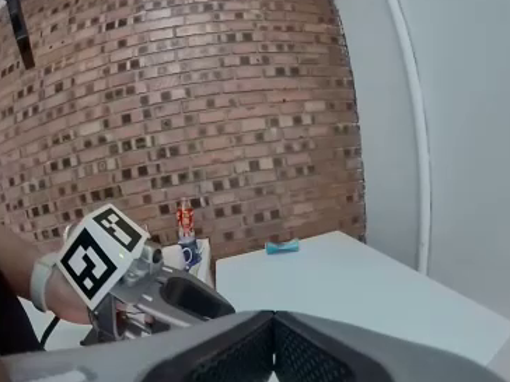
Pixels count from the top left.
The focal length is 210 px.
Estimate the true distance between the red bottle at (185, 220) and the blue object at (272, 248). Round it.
37 cm

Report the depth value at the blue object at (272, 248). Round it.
86 cm

